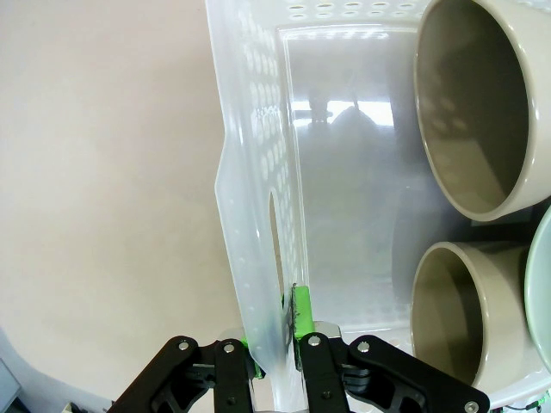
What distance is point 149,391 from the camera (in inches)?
3.06

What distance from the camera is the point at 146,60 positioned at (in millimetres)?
149

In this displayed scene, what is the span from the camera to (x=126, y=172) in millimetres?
177

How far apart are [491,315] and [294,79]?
0.473ft

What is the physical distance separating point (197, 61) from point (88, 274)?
0.595 ft

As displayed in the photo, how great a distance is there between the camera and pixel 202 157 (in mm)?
168

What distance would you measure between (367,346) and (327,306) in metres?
0.102

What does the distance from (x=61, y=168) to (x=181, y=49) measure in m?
0.120

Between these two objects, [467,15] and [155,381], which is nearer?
[155,381]

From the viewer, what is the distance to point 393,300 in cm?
19.6

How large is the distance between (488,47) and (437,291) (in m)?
0.141

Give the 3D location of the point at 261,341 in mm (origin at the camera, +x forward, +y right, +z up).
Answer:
(102, -5, -45)

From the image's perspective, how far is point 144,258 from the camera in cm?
20.1

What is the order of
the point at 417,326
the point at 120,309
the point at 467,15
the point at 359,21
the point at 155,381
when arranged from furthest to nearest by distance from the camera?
the point at 120,309 > the point at 417,326 > the point at 359,21 > the point at 467,15 > the point at 155,381

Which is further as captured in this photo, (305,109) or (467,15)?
(305,109)

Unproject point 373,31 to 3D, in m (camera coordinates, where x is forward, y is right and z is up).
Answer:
(0.136, 0.050, 0.092)

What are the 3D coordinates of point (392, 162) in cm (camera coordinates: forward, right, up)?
(16.7, 6.6, 2.8)

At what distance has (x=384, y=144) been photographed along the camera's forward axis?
16.6 centimetres

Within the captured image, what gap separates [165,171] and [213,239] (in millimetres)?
50

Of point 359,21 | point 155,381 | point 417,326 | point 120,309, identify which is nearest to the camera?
point 155,381

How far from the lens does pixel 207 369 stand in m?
0.094

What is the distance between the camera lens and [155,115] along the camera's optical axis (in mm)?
161

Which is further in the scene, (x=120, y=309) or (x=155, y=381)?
(x=120, y=309)
